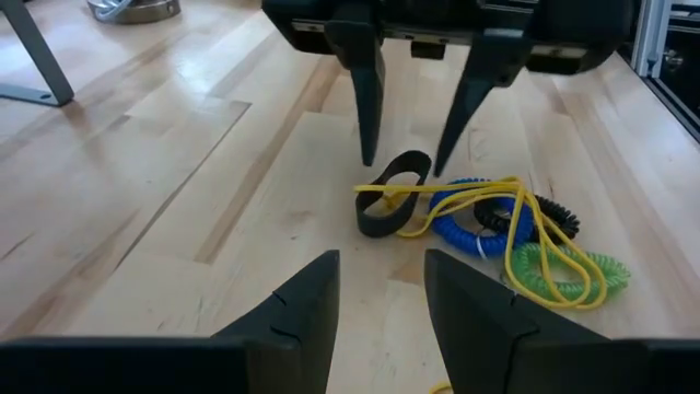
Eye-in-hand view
The actual distance between the point at [625, 294] and the point at [350, 196] is close to 6 in.
Between the point at [346, 153] and the point at [233, 286], the lens is nearest to the point at [233, 286].
The point at [167, 253] appears at a camera distance of 7 in.
In the comparison between the point at [350, 196] and the point at [242, 50], the closer to the camera is the point at [350, 196].
The estimated distance from the point at [167, 253] to the point at [242, 50] is 10 in.
Measured from the camera, the point at [41, 189] is 8 in away.
The point at [625, 294] appears at a camera distance of 7 in.
